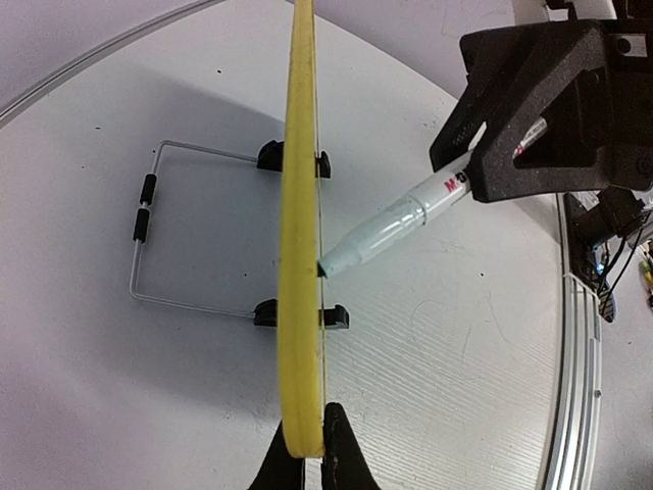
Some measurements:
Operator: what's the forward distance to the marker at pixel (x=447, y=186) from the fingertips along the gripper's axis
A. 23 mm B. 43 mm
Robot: A
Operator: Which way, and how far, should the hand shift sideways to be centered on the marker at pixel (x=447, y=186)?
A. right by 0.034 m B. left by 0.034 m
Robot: A
